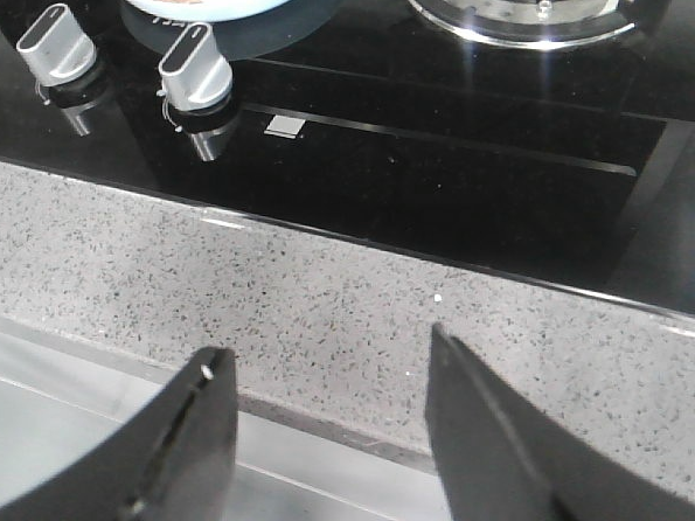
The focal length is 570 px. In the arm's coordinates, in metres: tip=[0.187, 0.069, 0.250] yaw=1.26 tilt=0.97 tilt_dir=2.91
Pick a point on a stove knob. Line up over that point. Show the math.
Stove knob: at (55, 47)
Where the gripper would land: (374, 506)
Error right in the image ≈ -0.173 m
Error up in the image ≈ 0.251 m
Image right, in the arm's axes = (cos(yaw), sin(yaw)) = (cos(1.26), sin(1.26)) = (0.306, 0.952)
Image up, in the arm's axes = (-sin(yaw), cos(yaw)) = (-0.952, 0.306)
Move = error right * image right + error up * image up = -0.173 * (0.306, 0.952) + 0.251 * (-0.952, 0.306) = (-0.292, -0.088) m
Target = tip + move = (0.187, 0.069) + (-0.292, -0.088) = (-0.105, -0.019) m
Length of the move = sqrt((-0.292)^2 + (-0.088)^2) = 0.305 m
Lined up before the move (within 0.02 m)? 0.305 >= 0.02, so no
